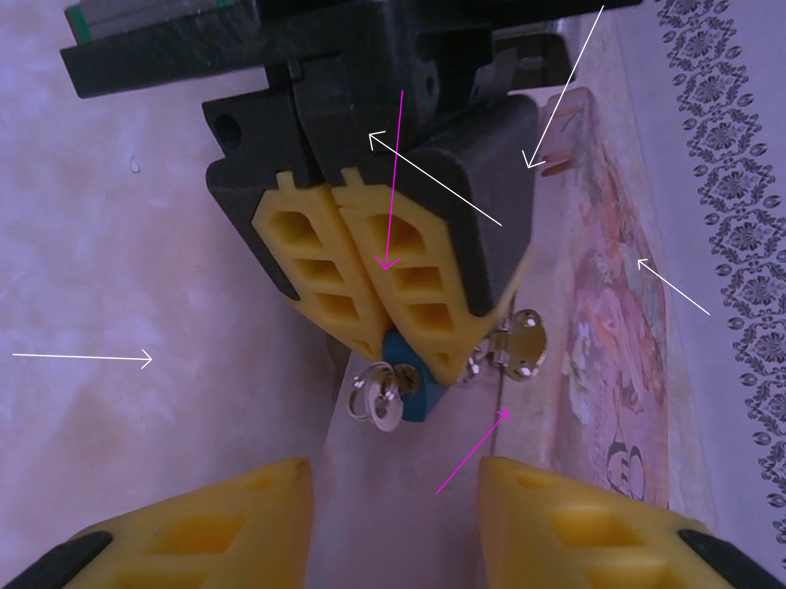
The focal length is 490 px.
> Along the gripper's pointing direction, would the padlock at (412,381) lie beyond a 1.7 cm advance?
Yep.
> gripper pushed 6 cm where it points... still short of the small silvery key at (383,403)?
Nope.
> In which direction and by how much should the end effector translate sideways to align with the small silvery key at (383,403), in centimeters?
Left by 0.3 cm.
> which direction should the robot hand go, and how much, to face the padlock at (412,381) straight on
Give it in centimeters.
Right by 0.4 cm, up by 0.1 cm.
